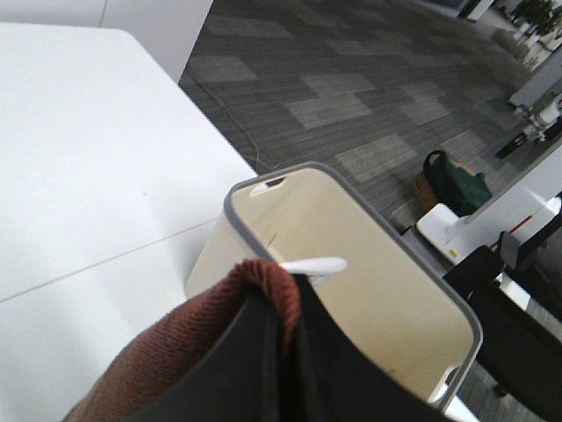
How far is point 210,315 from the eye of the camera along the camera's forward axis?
0.11 m

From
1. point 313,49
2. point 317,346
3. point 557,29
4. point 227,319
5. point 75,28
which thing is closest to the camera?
point 317,346

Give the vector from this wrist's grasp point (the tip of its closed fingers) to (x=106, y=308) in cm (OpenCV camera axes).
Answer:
(-23.5, 12.7, 47.4)

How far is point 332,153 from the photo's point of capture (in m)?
2.74

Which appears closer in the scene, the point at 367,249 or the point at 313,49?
the point at 367,249

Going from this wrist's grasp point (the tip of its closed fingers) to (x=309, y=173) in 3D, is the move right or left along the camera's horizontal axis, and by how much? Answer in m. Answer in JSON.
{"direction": "right", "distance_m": 0.050}

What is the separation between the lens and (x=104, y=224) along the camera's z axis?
685 mm

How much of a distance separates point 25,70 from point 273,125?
1862 millimetres

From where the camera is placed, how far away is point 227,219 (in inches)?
21.16

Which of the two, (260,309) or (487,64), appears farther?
(487,64)

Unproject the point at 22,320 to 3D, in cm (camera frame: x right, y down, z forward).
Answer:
(-31.3, 15.7, 53.3)

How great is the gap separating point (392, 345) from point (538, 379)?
0.96 meters

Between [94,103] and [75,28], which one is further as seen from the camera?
[75,28]

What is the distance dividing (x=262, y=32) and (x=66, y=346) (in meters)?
3.34

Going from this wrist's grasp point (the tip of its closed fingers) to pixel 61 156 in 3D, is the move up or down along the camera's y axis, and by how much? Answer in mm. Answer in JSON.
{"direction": "up", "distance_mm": 91}

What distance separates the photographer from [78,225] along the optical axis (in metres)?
0.66

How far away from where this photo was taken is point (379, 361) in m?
0.74

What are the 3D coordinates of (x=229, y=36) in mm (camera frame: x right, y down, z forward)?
(-366, -1138, 3199)

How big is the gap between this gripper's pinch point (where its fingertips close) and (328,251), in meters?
0.65

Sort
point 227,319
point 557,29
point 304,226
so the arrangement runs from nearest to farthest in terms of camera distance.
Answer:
1. point 227,319
2. point 304,226
3. point 557,29

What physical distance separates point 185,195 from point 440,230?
1678 millimetres

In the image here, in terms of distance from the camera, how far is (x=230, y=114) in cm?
248.1

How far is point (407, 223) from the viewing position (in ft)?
8.45

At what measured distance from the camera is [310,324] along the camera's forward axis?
0.09 metres

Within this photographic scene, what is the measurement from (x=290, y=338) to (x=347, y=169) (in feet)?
8.65

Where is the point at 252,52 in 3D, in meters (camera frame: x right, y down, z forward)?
(-0.199, -1.026, 3.206)

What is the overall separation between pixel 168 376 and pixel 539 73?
21.678 feet
